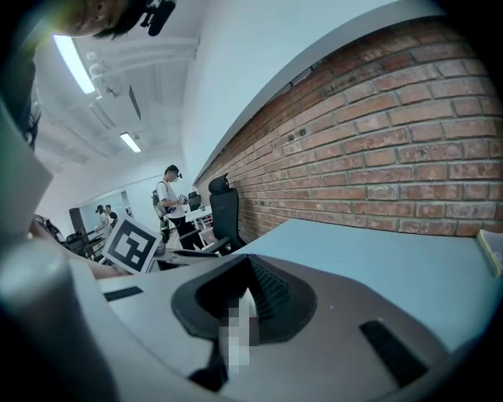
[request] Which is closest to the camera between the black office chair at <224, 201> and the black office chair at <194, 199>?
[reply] the black office chair at <224, 201>
